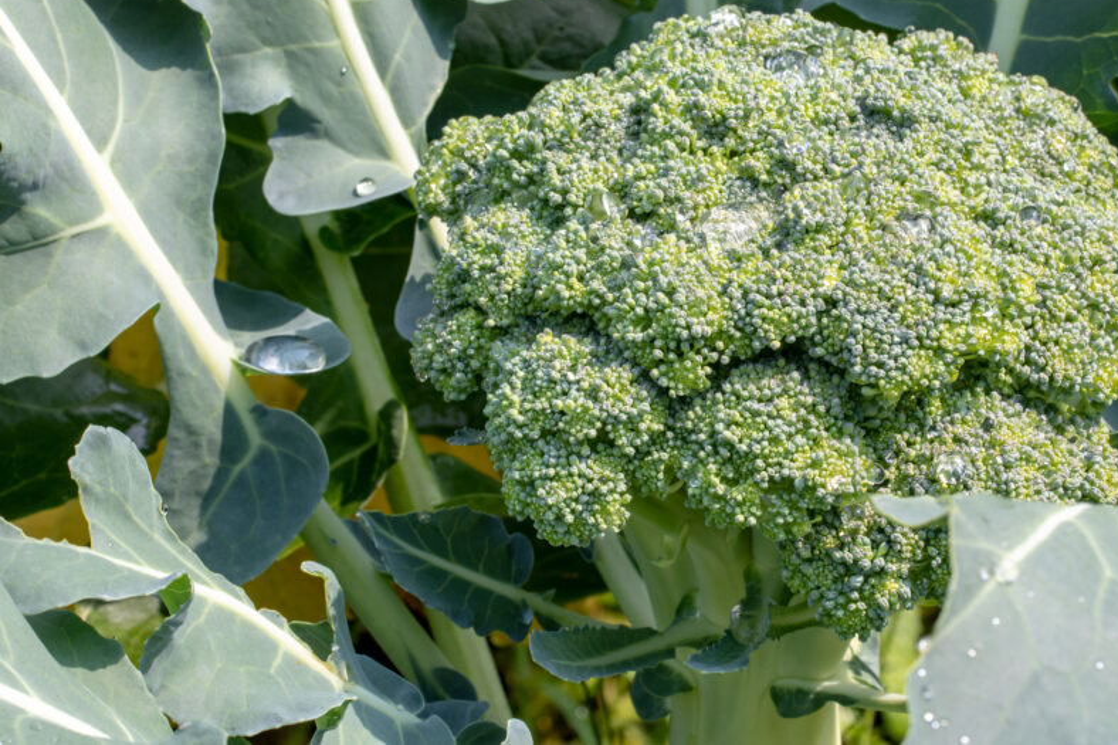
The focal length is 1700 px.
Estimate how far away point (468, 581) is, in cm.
35.6
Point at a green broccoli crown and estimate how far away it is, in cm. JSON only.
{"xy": [792, 294], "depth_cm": 31.6}
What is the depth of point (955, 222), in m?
0.323
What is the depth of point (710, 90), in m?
0.335
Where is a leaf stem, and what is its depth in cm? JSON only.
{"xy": [412, 454], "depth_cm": 40.9}
